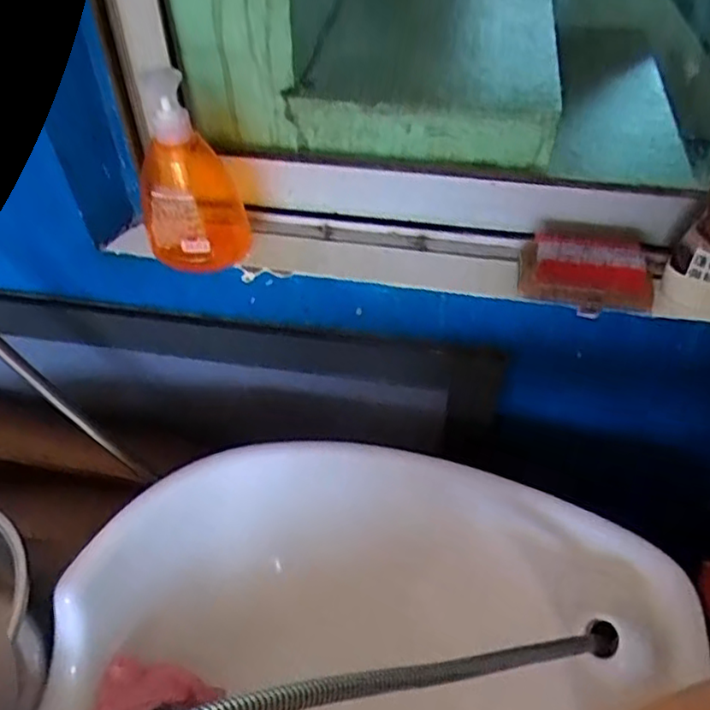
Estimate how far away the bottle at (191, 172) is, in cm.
57.9
